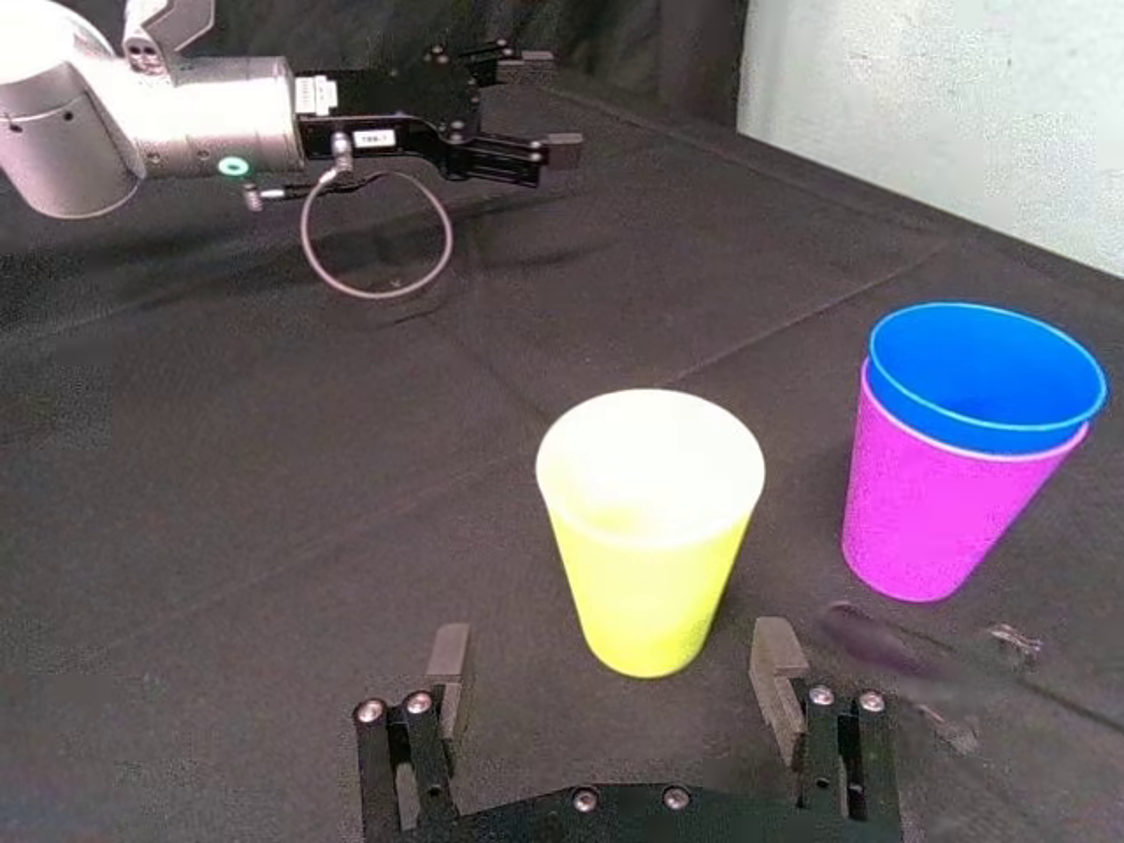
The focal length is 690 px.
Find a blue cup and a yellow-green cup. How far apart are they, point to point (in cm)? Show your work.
Blue cup: pixel (986, 378), depth ≈ 23.6 cm
Yellow-green cup: pixel (650, 473), depth ≈ 22.9 cm
Gap across the image ≈ 12.1 cm
Depth gap = 23.6 − 22.9 = 0.7 cm
Distance = √(gap across the image² + depth gap²) = √(12.1² + 0.7²) = 12.1 cm
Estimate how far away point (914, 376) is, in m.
0.243
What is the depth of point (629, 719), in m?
0.224
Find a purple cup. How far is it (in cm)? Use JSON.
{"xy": [931, 504], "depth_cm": 21.0}
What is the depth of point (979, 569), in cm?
25.9
